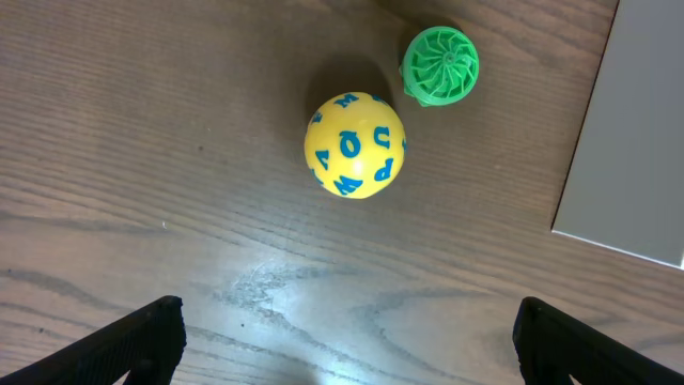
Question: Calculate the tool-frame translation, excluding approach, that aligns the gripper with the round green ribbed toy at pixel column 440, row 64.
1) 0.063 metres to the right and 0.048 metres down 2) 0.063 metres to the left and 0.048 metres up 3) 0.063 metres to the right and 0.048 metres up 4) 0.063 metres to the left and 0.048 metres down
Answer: 3

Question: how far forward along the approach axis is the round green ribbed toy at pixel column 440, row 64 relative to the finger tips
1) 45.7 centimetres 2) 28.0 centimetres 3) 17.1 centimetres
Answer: 3

